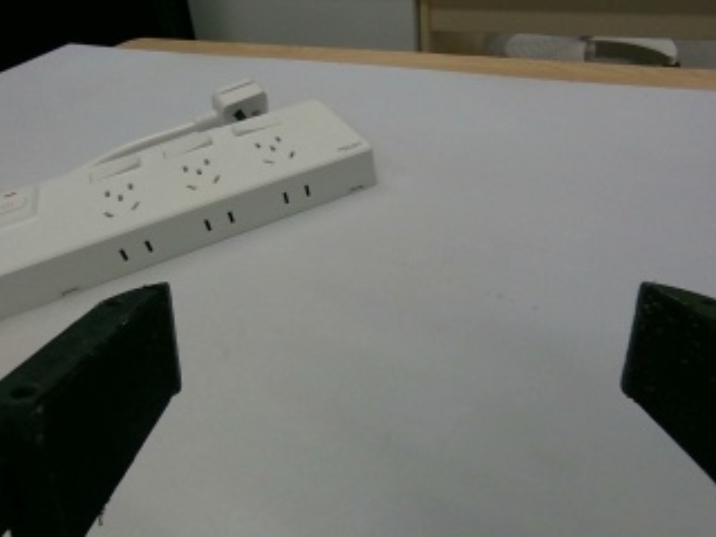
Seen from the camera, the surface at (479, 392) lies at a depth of 17.4 cm.
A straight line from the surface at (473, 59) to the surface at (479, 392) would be 40.2 cm long.
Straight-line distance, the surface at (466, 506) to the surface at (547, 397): 4.9 cm.
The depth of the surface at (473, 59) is 47.9 cm.
